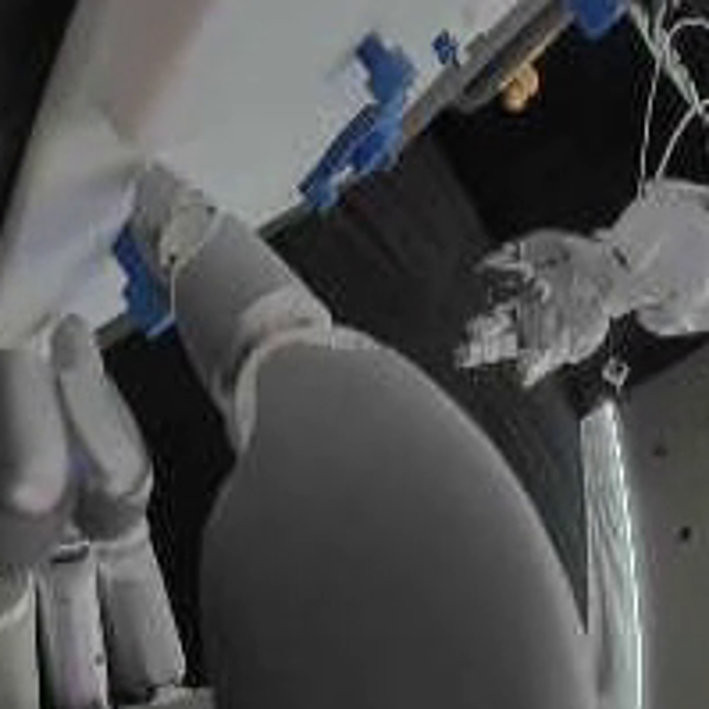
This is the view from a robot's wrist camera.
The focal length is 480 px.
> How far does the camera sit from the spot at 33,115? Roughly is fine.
3 inches
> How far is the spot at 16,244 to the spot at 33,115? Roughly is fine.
1 inch
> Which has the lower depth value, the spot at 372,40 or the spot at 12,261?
the spot at 12,261
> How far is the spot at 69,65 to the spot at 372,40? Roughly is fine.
3 inches
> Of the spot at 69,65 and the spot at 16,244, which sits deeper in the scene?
the spot at 16,244
